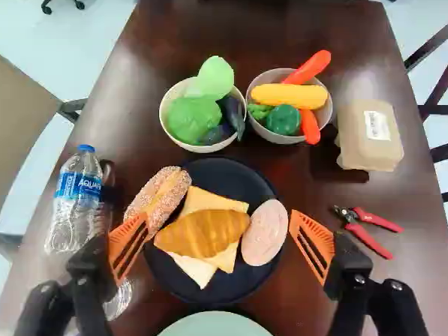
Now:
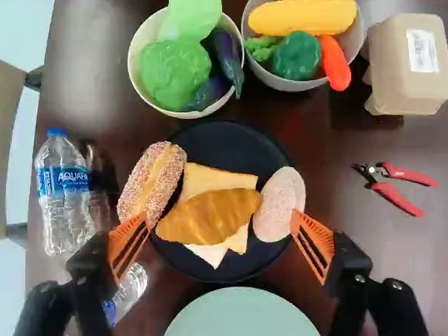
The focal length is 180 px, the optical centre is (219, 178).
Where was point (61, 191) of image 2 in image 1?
[77, 196]
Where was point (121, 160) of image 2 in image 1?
[131, 181]
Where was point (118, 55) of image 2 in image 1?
[150, 101]
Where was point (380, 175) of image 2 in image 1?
[352, 218]
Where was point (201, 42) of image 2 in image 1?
[216, 101]
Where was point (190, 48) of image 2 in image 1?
[209, 103]
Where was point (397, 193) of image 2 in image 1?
[367, 235]
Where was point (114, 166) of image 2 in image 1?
[123, 186]
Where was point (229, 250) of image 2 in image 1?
[217, 269]
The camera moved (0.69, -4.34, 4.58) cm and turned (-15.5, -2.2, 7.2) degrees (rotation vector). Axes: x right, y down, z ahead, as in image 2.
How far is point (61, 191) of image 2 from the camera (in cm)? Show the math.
In image 1: (77, 196)
Lens distortion: small
Corrected for the turn = (77, 196) rotated by (15.5, 2.2, -7.2) degrees = (89, 164)
Shift in x = 89 − 61 = 28 px
Pixels from centre = 89 − 219 = -130 px
Depth = (focal length × move right − pixels from centre × move ahead) ÷ shift = (180 × 0.69 − (-130) × 4.58) ÷ 28 = (124.2 − (-595.4)) ÷ 28 = 719.6 ÷ 28 = 25.7 cm
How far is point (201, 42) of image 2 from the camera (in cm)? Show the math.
In image 1: (216, 101)
Lens distortion: small
Corrected for the turn = (216, 101) rotated by (15.5, 2.2, -7.2) degrees = (208, 35)
Shift in x = 208 − 201 = 7 px, too small to triangulate
Depth by eye ≈ 25.4 cm
